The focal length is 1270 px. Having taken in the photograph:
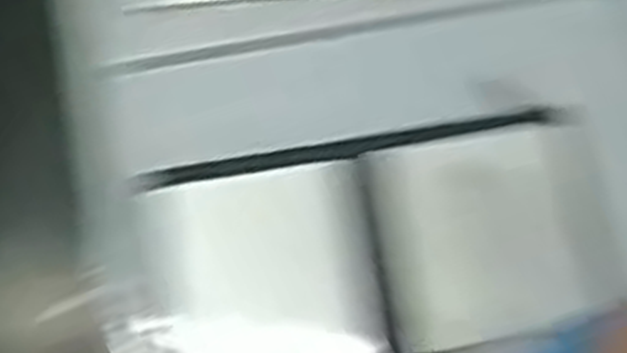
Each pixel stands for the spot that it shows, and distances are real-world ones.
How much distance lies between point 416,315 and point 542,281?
0.168 feet

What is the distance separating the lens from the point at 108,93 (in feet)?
1.729

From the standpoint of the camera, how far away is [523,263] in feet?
1.649

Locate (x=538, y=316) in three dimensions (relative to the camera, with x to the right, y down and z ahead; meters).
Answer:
(0.087, 0.054, 0.492)

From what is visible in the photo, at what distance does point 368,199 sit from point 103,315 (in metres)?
0.115

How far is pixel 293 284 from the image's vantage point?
50.7cm

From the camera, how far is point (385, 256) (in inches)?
20.05

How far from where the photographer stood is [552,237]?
50.4cm

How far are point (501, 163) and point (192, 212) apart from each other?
12.7 cm

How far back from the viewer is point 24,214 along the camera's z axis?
1.903 ft

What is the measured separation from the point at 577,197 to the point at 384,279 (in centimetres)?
8.5

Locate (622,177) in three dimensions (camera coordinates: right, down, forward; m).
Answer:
(0.125, 0.000, 0.510)

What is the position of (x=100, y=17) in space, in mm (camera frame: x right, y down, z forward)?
(-90, -67, 532)

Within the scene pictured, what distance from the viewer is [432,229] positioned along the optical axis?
50.9 centimetres

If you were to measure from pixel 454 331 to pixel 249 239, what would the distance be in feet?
0.293

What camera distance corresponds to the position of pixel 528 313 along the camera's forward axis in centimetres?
49.4

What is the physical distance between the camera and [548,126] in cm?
52.1

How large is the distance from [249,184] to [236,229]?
0.064ft
